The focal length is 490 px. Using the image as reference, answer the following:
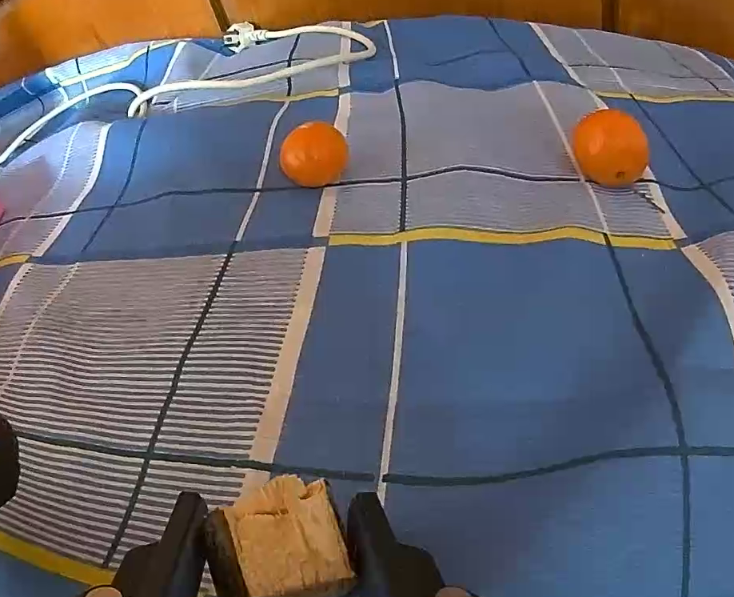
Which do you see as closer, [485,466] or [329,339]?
[485,466]

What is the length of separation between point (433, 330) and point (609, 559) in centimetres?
9.7

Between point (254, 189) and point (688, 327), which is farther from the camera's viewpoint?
point (254, 189)

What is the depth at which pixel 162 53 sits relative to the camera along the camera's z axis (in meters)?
0.41

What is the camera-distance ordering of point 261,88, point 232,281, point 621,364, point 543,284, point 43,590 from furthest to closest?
1. point 261,88
2. point 232,281
3. point 543,284
4. point 621,364
5. point 43,590

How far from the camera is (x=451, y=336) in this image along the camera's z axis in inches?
6.70

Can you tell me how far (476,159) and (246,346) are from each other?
153 millimetres

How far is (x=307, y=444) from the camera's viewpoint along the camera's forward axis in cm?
14.5

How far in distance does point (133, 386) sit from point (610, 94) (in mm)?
335

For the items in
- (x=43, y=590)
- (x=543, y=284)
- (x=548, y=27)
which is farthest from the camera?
(x=548, y=27)

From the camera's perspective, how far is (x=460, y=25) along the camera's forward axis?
0.38 meters

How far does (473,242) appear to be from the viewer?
0.20m

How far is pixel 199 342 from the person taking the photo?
18.1 cm

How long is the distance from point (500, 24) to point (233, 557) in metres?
0.44

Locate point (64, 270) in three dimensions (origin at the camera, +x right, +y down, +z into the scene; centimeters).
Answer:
(-16.1, -2.0, 23.0)

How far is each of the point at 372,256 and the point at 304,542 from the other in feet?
0.44

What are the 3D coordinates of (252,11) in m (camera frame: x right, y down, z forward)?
(-0.099, -0.292, 0.425)

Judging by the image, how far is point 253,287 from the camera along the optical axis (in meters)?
0.20

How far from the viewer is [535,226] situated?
20.7 cm

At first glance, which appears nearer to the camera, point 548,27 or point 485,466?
point 485,466

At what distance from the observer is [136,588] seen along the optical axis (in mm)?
68

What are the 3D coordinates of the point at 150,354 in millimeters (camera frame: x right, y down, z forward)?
(-85, 21, 179)

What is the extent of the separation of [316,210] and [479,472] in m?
0.15
